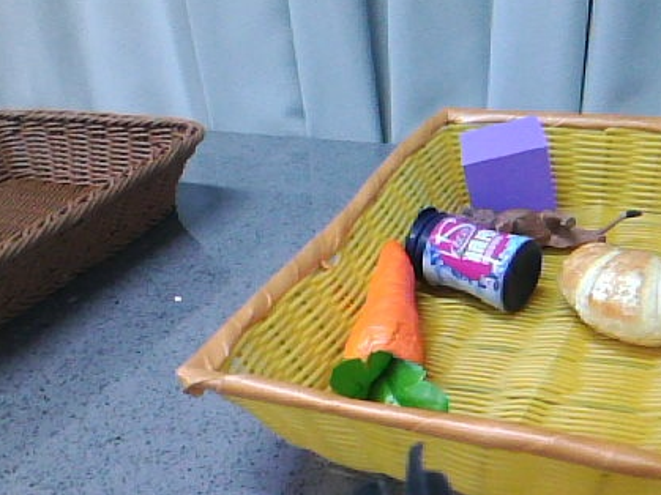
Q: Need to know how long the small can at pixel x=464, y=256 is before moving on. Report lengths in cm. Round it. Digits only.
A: 9
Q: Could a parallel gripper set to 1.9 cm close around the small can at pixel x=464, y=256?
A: no
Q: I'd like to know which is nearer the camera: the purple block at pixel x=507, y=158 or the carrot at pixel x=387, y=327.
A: carrot
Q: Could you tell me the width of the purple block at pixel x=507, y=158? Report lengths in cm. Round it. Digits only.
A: 6
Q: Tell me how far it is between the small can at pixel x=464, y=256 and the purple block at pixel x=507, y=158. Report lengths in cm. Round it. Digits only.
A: 10
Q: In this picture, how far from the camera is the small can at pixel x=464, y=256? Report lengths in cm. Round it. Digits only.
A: 48
